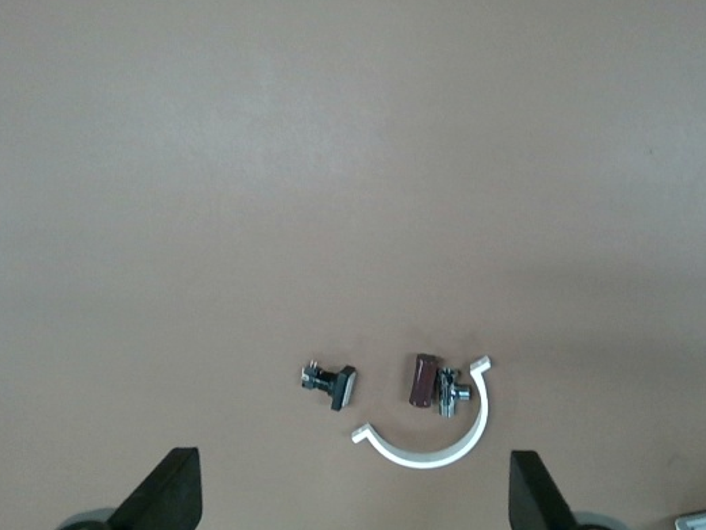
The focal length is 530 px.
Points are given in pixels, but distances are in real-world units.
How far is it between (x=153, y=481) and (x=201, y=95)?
0.584 metres

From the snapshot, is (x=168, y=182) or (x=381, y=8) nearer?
(x=381, y=8)

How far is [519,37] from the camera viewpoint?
58.2 cm

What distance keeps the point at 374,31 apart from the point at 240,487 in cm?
60.2

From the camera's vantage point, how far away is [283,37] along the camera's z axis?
0.617 m

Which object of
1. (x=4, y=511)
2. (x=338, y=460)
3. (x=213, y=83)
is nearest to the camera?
(x=213, y=83)

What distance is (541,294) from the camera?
0.620 meters

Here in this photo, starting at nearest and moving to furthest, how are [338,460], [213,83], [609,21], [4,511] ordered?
[609,21]
[213,83]
[338,460]
[4,511]

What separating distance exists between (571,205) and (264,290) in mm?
384

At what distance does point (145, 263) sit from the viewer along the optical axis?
68.0 centimetres

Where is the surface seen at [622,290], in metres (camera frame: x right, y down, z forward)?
(0.323, 0.031, 0.606)

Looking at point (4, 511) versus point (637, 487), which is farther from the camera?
point (4, 511)

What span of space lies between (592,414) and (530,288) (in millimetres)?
181

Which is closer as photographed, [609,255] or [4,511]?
[609,255]

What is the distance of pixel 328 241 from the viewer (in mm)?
645

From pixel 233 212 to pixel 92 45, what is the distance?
255 millimetres

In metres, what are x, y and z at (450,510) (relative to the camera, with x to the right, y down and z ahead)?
(0.129, 0.324, 0.675)

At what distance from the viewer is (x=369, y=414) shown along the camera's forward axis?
670 millimetres

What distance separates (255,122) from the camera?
63.5 centimetres

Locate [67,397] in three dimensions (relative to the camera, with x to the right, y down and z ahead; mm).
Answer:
(-383, 179, 722)

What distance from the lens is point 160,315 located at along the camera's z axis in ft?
2.255

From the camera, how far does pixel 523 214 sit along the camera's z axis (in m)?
0.609

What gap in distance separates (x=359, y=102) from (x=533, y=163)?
8.40 inches
